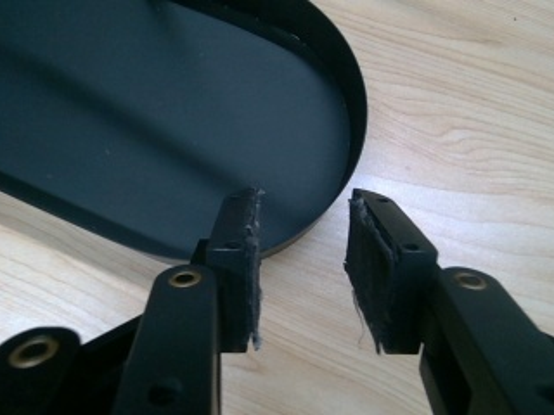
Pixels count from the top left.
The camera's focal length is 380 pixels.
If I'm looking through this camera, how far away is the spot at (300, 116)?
21 centimetres
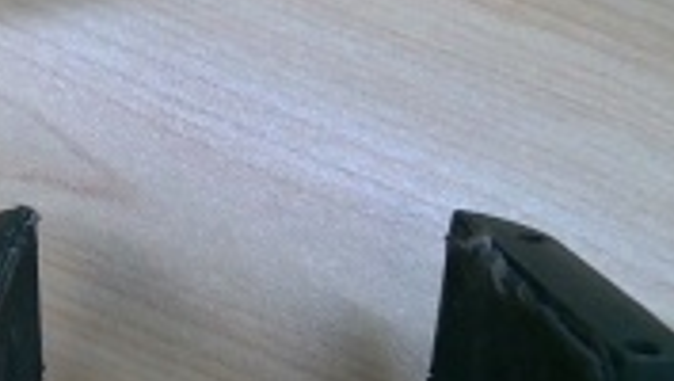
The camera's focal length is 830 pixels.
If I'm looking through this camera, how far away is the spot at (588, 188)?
13 centimetres
